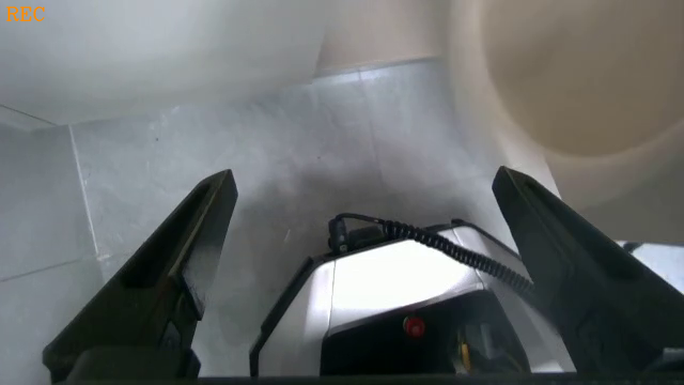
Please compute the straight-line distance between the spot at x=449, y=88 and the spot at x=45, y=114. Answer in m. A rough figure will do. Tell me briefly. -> They're about 0.72 m apart.
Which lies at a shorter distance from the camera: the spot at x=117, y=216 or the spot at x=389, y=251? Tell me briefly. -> It's the spot at x=389, y=251.
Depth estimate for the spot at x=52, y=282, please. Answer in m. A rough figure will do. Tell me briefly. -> It's roughly 0.50 m from the lens.
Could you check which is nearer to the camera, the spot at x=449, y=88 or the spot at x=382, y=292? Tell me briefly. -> Looks like the spot at x=382, y=292.
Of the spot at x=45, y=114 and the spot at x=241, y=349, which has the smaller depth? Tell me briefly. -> The nearer one is the spot at x=45, y=114.
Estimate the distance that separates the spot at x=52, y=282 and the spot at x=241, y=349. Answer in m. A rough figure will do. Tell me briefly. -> Best guess: 0.33 m.
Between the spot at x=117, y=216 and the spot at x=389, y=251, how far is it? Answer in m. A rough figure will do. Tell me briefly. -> I'd say 0.51 m.
